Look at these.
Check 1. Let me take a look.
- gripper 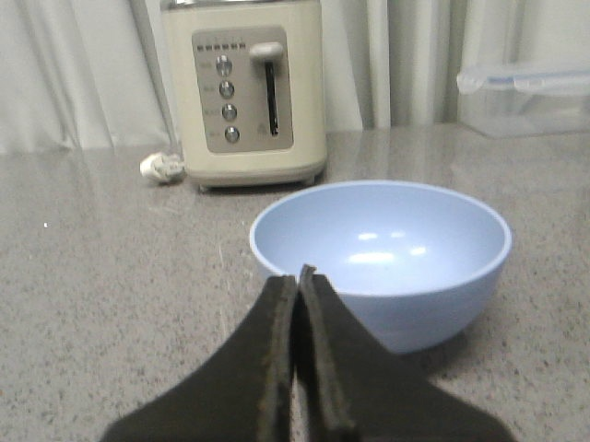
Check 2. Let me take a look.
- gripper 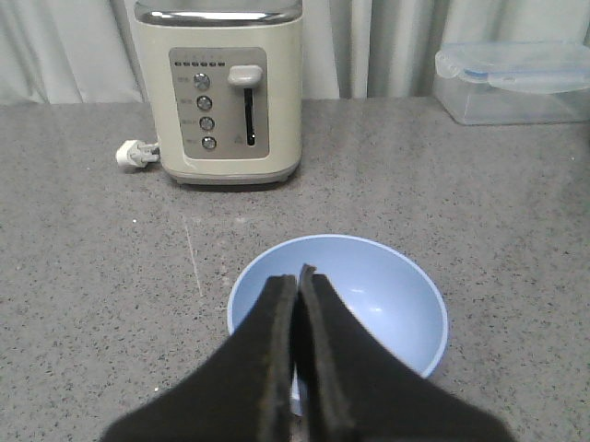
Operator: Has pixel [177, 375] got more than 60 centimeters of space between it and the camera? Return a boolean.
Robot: False
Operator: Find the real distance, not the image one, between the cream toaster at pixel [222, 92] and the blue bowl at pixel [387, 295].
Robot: Around 22.6 centimeters.
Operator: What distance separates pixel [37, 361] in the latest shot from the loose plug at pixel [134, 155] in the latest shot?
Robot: 24.4 centimeters or so.
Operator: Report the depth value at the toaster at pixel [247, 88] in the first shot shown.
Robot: 41.0 centimeters, roughly.
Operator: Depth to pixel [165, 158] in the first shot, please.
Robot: 49.7 centimeters.
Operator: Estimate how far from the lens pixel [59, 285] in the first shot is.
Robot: Roughly 31.6 centimeters from the viewpoint.
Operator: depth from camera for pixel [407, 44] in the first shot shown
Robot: 65.9 centimeters, roughly.
